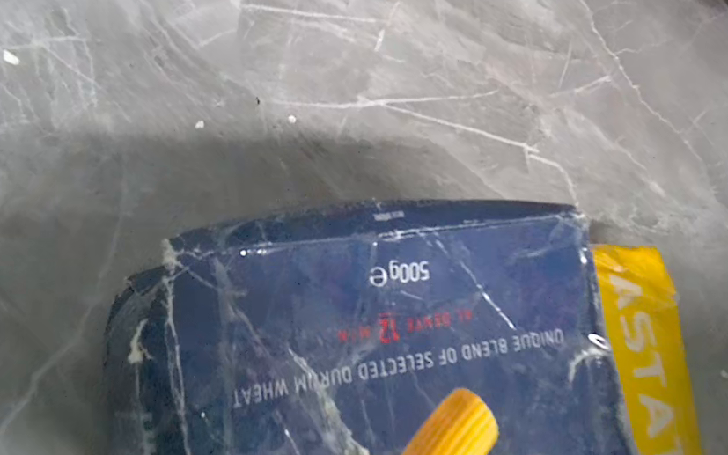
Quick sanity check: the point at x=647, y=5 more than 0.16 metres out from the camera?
yep

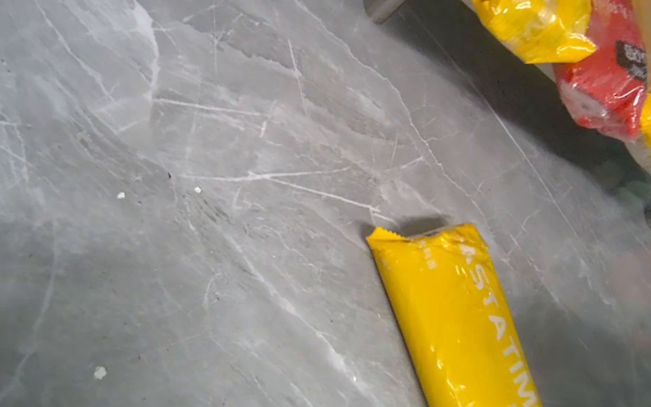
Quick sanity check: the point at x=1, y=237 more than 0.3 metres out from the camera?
nope

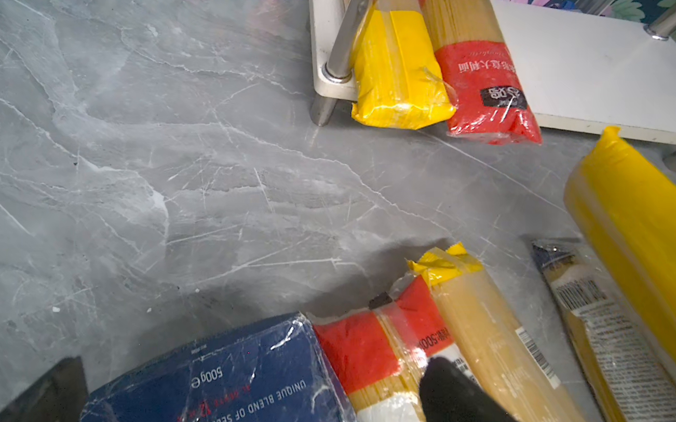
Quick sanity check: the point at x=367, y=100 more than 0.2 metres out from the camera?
yep

